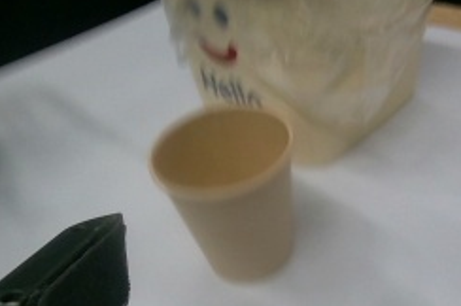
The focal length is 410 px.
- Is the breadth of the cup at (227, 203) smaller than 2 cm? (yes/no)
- no
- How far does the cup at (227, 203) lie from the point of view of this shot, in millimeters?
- 182 mm
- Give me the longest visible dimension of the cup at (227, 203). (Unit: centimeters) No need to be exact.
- 10 cm
